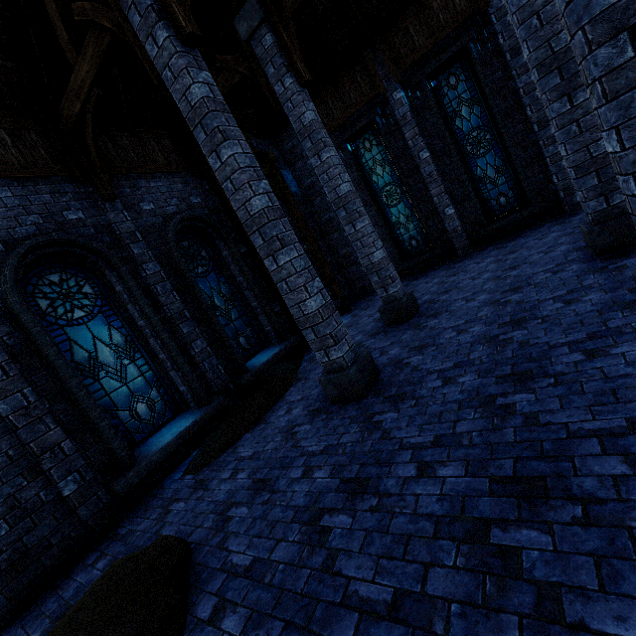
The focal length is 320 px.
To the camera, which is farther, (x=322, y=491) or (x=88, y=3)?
(x=88, y=3)

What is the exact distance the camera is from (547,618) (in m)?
1.62

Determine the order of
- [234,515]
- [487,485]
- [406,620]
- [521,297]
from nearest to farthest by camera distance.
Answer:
[406,620]
[487,485]
[234,515]
[521,297]

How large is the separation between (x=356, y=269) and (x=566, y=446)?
10.8m

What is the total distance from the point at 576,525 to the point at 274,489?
2956 millimetres

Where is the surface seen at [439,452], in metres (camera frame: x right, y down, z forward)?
(1.17, 1.29, 3.05)

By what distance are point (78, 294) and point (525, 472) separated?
7.34m

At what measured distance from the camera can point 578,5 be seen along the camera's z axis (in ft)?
8.04

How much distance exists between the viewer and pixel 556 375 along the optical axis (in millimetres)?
3223

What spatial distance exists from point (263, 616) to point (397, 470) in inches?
62.2

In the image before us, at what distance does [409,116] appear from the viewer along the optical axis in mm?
9867

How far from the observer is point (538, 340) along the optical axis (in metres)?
3.96

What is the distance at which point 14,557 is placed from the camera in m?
4.23

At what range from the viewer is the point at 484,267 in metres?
8.19

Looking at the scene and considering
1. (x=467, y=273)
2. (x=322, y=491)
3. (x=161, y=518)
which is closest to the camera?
(x=322, y=491)

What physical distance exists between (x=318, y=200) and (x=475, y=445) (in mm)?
11232

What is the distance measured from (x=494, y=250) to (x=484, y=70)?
196 inches

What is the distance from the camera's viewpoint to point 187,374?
6.55m

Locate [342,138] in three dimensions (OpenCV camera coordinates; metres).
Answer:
(0.85, -6.30, 11.16)

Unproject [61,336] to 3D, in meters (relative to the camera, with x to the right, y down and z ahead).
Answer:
(-4.58, 0.33, 5.68)

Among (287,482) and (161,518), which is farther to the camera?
(161,518)

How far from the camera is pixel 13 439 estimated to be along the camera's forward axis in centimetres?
455

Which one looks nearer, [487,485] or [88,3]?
[487,485]
